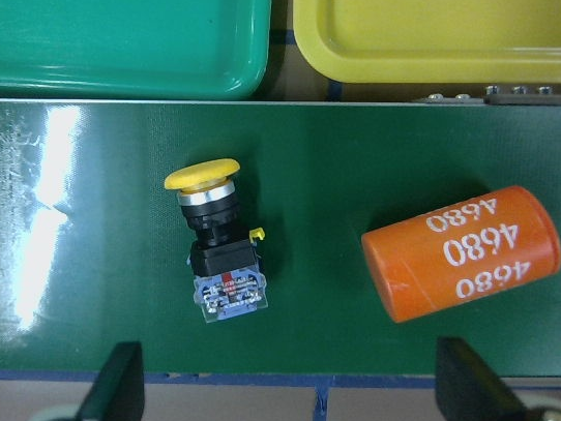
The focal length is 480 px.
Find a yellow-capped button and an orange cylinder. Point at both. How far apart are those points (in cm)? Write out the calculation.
Yellow-capped button: at (203, 176), depth ~ 22.8 cm
Orange cylinder: at (470, 249), depth ~ 21.8 cm
Offset in the image plane ~ 12.7 cm
Depth offset = 22.8 - 21.8 = 1.0 cm
Straight-line distance = sqrt(offset in the image plane**2 + depth offset**2) = sqrt(12.7**2 + 1.0**2) = 12.7 cm
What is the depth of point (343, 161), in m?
0.255
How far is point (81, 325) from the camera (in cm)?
26.6
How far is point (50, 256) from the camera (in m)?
0.262
